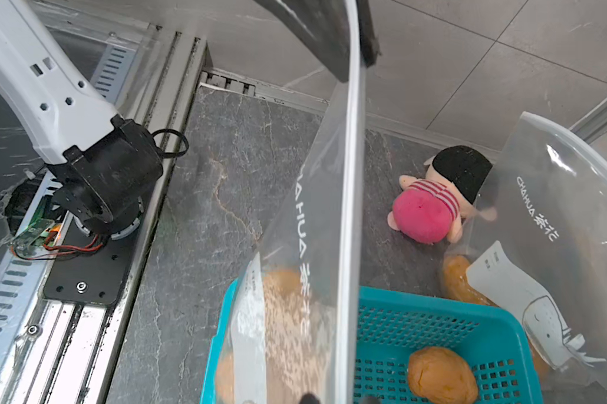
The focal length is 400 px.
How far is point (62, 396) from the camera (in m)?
0.378
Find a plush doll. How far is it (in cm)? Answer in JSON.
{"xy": [432, 205], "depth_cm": 56.8}
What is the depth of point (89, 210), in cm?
35.6
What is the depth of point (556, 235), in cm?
38.4
